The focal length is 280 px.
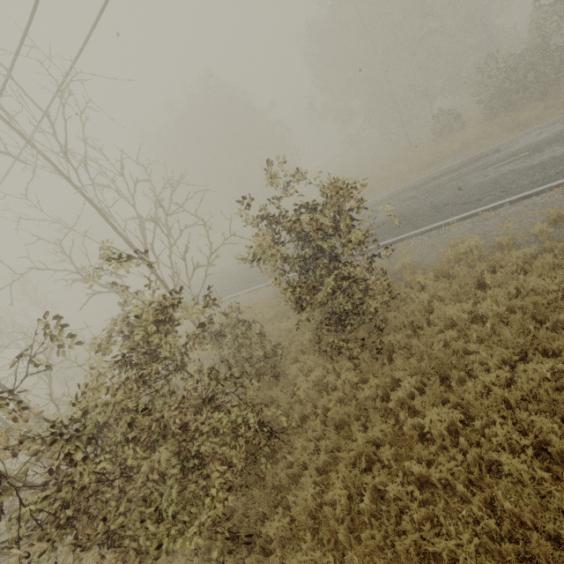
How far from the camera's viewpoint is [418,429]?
554cm

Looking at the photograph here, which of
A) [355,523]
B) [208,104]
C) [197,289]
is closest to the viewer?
[355,523]

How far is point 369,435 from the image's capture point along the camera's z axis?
19.5ft

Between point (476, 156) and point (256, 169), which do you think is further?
point (256, 169)

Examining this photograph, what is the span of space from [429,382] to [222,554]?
5.43 meters

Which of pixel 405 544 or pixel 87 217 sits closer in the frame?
pixel 405 544

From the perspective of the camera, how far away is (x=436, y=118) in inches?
852

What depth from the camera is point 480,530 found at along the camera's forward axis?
4.14 m

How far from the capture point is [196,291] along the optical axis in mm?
23875

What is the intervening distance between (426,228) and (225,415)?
10617 millimetres

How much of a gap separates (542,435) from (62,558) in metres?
11.7

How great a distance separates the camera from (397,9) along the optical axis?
76.5 ft

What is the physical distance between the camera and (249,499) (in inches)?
253

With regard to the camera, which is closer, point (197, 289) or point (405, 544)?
point (405, 544)

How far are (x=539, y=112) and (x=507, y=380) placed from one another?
58.4 feet

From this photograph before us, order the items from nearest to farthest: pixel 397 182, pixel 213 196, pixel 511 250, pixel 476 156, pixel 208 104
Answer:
pixel 511 250 < pixel 476 156 < pixel 397 182 < pixel 208 104 < pixel 213 196

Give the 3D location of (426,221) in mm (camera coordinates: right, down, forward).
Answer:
(6209, -2585, 12078)

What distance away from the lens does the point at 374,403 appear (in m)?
6.48

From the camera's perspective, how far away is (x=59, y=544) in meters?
3.54
